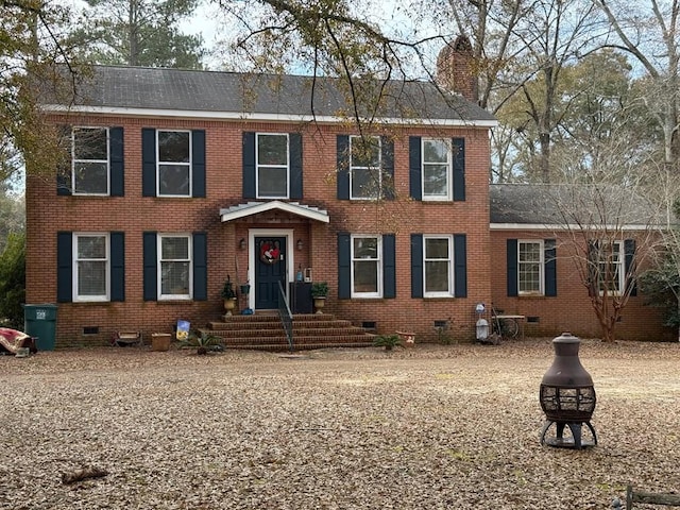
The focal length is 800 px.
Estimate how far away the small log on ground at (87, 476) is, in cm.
632.8
